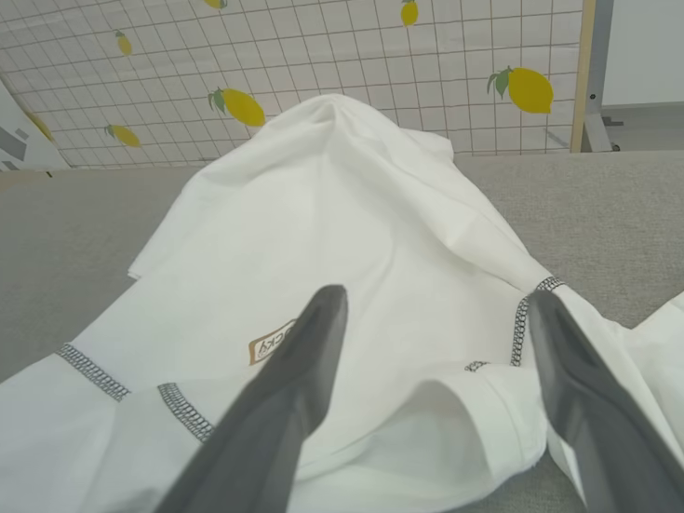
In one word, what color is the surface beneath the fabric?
Gray
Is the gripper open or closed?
It is open.
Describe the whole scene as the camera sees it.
A crumpled white piece of fabric with dark stitching and a small tan label is spread over a gray surface. Behind it is a pale backdrop with a grid pattern and yellow lemons. Two dark gripper fingers reach in from the bottom of the view.
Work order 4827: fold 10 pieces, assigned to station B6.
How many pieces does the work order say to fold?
The work order says to fold 10 pieces.
Which sits in front relative to the camera, the spot at (413, 434) or the spot at (346, 203)?
the spot at (413, 434)
